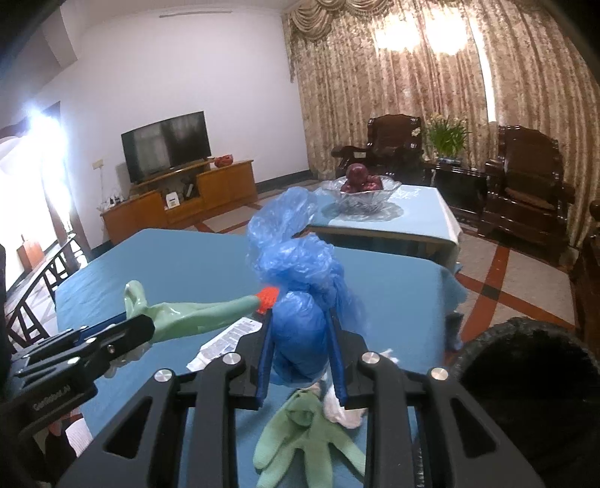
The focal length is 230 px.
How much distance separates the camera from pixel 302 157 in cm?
388.4

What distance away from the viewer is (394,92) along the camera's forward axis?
2.118m

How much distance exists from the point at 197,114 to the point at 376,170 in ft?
7.666

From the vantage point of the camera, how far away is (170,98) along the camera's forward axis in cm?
216.5

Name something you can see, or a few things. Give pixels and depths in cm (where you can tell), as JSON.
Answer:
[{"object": "crumpled white tissue", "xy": [341, 411]}, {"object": "white printed packet", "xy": [225, 344], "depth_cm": 30.0}, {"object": "dark round bin", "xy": [532, 379]}, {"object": "crumpled blue plastic bag", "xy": [296, 297], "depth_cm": 11.1}]

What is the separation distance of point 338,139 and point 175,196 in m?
2.507

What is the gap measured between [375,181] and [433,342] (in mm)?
565

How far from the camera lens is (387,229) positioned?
57.8cm

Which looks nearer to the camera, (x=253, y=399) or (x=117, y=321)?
(x=253, y=399)

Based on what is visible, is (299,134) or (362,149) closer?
(362,149)

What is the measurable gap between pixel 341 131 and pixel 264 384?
143.87 inches

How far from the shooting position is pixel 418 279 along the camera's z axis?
0.383 meters

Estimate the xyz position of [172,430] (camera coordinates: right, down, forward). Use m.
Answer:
(-0.040, 0.054, 0.048)

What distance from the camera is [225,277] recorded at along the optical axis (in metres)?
0.484

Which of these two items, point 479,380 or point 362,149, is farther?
point 362,149

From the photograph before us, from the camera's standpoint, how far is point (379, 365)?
0.071 meters

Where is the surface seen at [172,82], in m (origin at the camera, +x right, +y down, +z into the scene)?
(-1.731, -2.342, 2.087)

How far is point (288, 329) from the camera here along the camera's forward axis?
104mm
